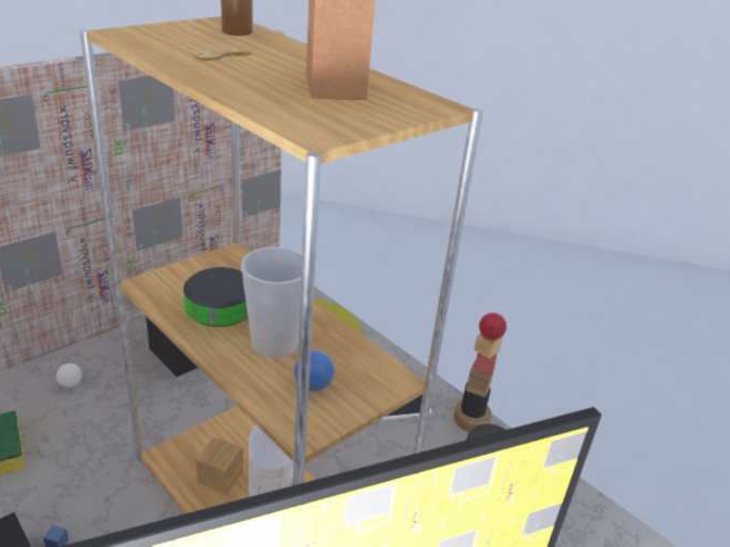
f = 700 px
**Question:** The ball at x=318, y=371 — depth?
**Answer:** 71.6 cm

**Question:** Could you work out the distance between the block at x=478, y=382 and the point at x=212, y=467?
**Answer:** 43.2 cm

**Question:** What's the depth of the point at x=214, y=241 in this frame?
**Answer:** 142.6 cm

